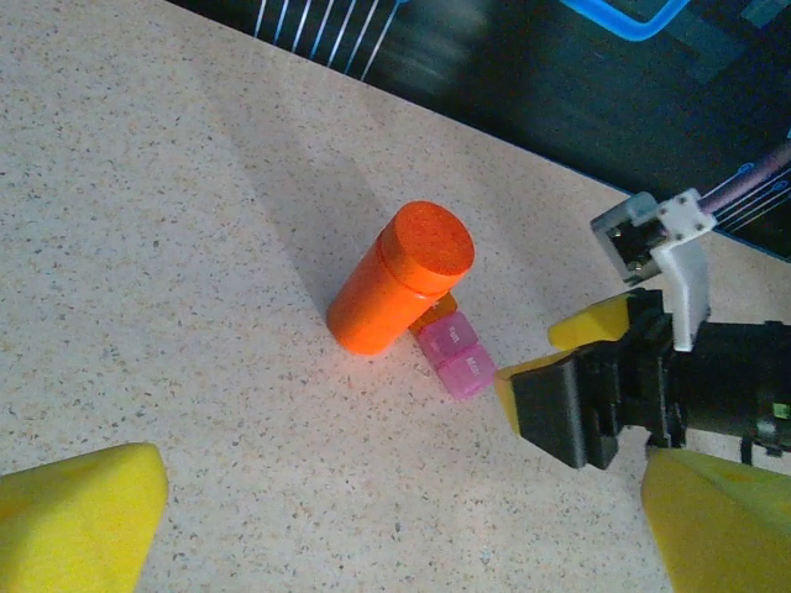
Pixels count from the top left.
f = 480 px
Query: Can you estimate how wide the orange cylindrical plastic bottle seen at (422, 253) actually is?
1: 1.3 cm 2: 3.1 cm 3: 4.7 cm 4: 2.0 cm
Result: 3
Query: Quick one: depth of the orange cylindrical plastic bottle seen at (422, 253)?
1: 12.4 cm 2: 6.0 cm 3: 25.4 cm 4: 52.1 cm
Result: 3
